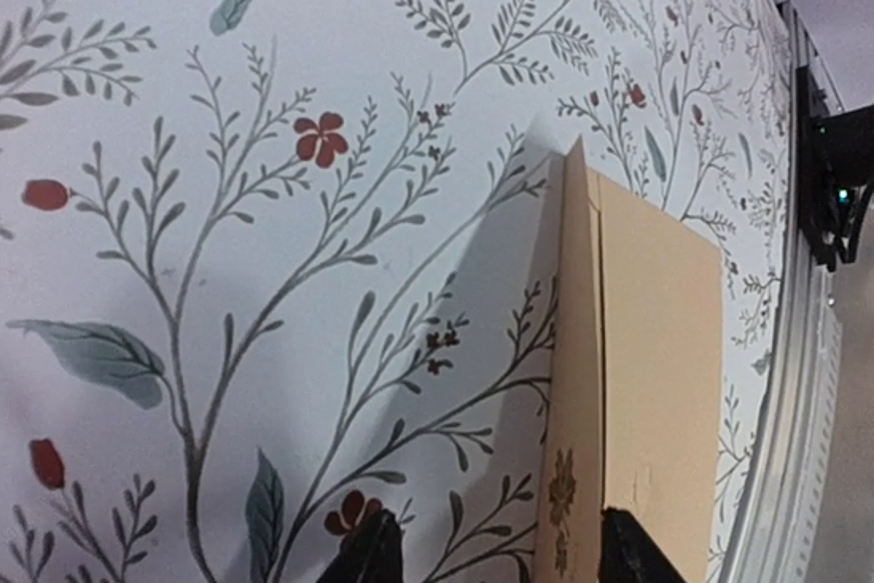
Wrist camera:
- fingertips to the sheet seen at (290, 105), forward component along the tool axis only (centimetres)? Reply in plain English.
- The axial distance from the jaws to the sheet seen at (290, 105) is 6cm.
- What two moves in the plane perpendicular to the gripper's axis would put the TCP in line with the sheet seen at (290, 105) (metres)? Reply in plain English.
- The in-plane displacement from the gripper axis to the sheet seen at (290, 105) amounts to 0.05m to the left and 0.07m up.
